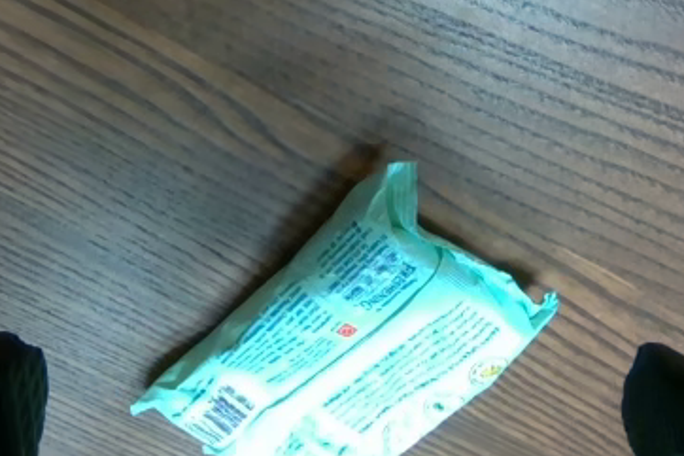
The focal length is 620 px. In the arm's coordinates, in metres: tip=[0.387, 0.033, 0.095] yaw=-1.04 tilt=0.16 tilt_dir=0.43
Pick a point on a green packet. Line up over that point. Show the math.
Green packet: pixel (384, 330)
Where the gripper would land: (321, 165)
Error right in the image ≈ 0.018 m
Error up in the image ≈ -0.042 m
Image right, in the arm's axes = (cos(yaw), sin(yaw)) = (cos(-1.04), sin(-1.04)) = (0.506, -0.862)
Image up, in the arm's axes = (-sin(yaw), cos(yaw)) = (0.862, 0.506)
Move = error right × image right + error up × image up = 0.018 × (0.506, -0.862) + (-0.042) × (0.862, 0.506) = (-0.027, -0.037) m
Target = tip + move = (0.387, 0.033) + (-0.027, -0.037) = (0.360, -0.004) m
Distance to move = √((-0.027)² + (-0.037)²) = 0.046 m
Lined up before the move (within 0.02 m)? 0.046 ≥ 0.02, so no
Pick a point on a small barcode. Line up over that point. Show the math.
Small barcode: pixel (227, 413)
Where the gripper would land: (321, 165)
Error right in the image ≈ -0.030 m
Error up in the image ≈ -0.080 m
Image right, in the arm's axes = (cos(yaw), sin(yaw)) = (cos(-1.04), sin(-1.04)) = (0.506, -0.862)
Image up, in the arm's axes = (-sin(yaw), cos(yaw)) = (0.862, 0.506)
Move = error right × image right + error up × image up = -0.030 × (0.506, -0.862) + (-0.080) × (0.862, 0.506) = (-0.084, -0.015) m
Target = tip + move = (0.387, 0.033) + (-0.084, -0.015) = (0.303, 0.018) m
Distance to move = √((-0.084)² + (-0.015)²) = 0.085 m
Lined up before the move (within 0.02 m)? 0.085 ≥ 0.02, so no
